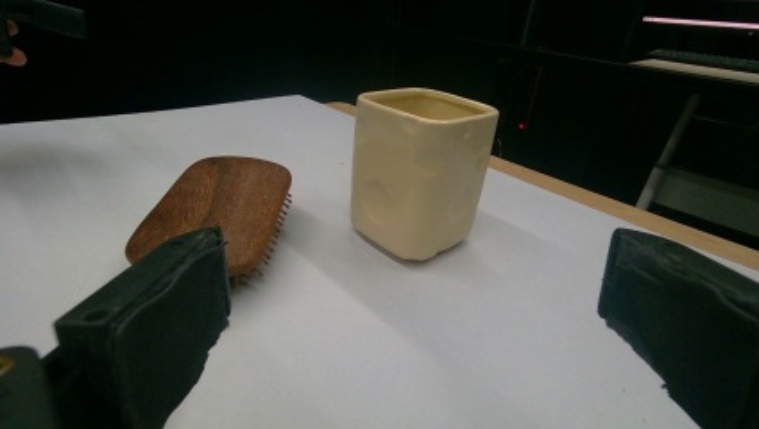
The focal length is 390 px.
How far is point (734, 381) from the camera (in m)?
0.06
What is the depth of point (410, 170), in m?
0.25
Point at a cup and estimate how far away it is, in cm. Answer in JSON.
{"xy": [417, 168], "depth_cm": 24.9}
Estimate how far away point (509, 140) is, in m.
1.92
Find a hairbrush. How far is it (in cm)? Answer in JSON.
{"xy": [215, 206], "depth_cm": 25.2}
